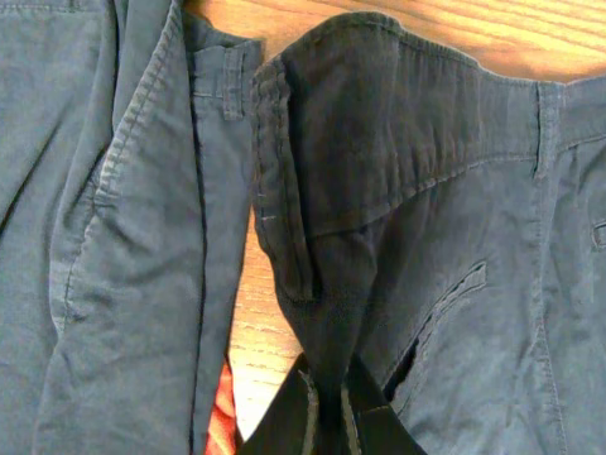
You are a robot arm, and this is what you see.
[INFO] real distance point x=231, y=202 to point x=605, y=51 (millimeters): 269
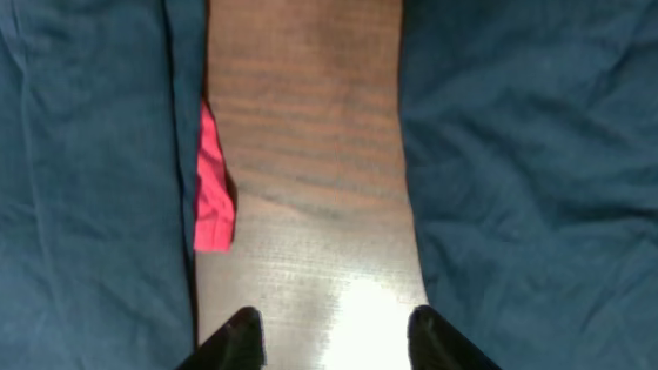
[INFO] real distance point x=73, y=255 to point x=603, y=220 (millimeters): 316
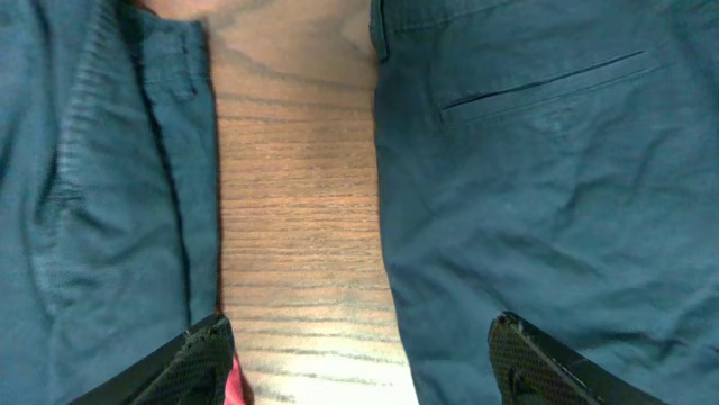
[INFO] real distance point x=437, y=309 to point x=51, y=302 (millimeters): 223
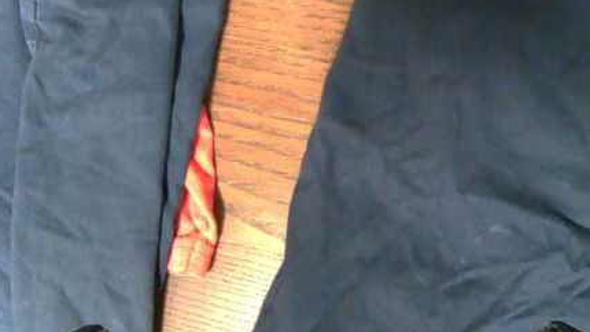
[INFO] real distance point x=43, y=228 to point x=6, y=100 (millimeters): 68
